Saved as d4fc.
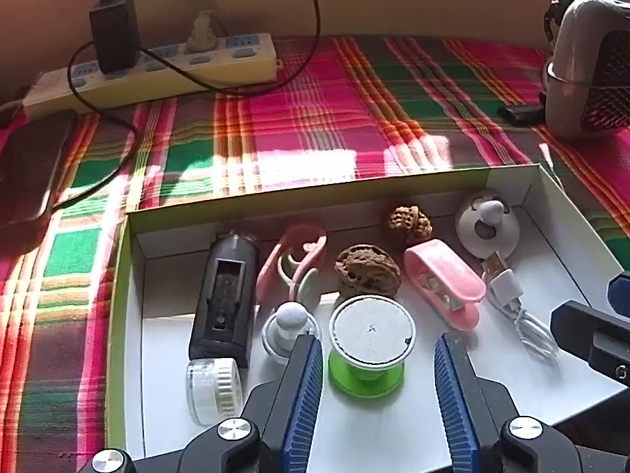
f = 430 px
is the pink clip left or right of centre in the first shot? right
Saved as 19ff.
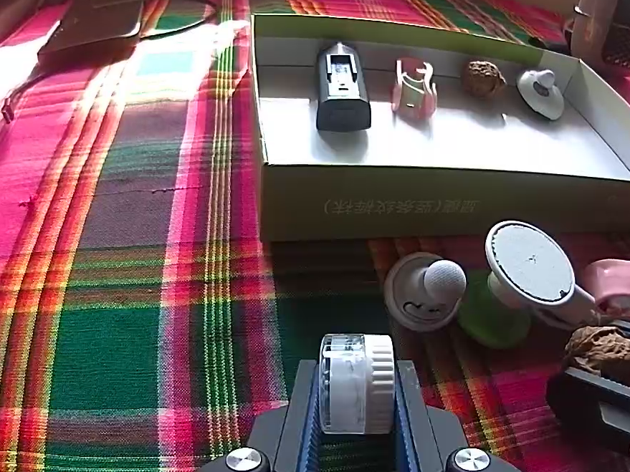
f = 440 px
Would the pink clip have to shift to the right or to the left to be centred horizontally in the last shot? left
